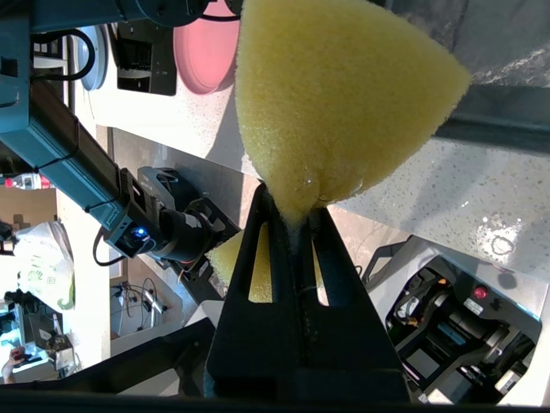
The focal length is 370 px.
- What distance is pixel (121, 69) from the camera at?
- Approx. 89.4 centimeters
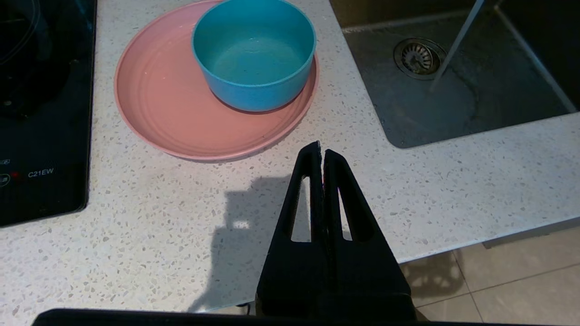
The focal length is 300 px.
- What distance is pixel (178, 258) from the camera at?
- Approx. 24.8 centimeters
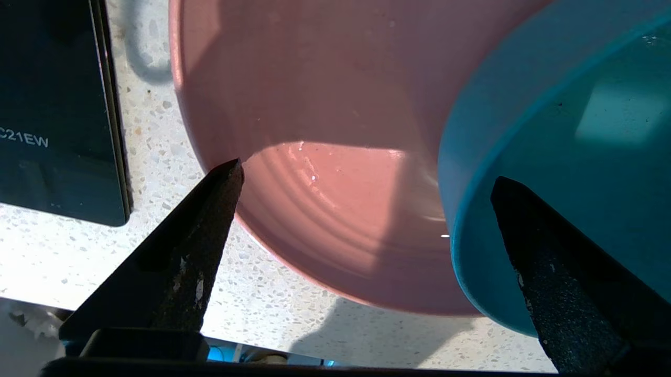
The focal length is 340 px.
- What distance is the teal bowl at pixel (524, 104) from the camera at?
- Approx. 7.2 centimeters
